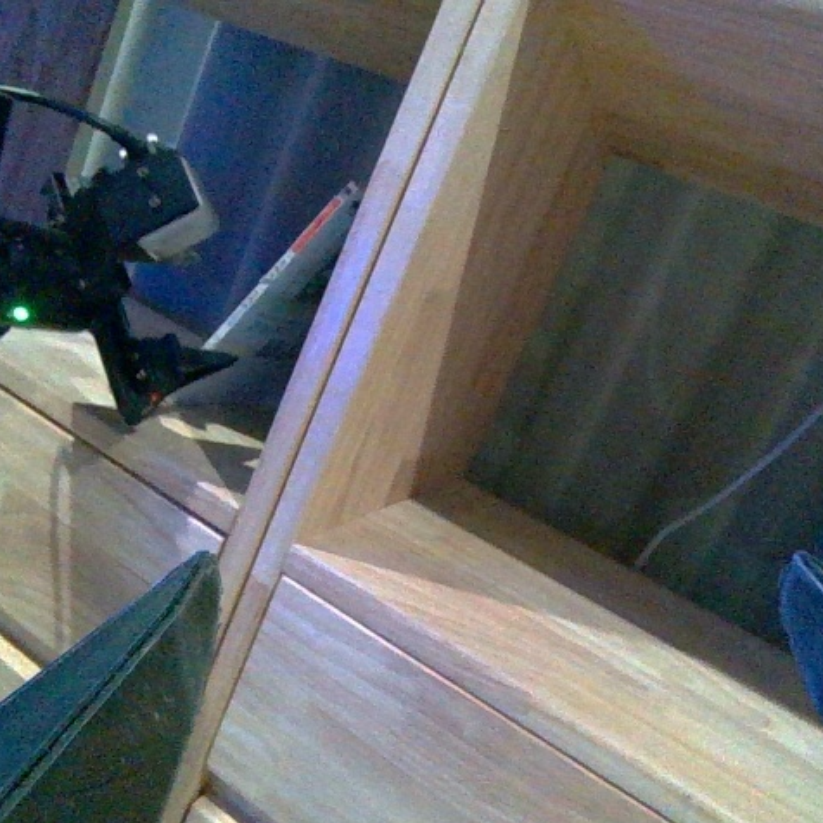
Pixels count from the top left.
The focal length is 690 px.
**Are the gripper fingertips closer than 30 centimeters to the paperback at pixel (293, 260)?**
Nope

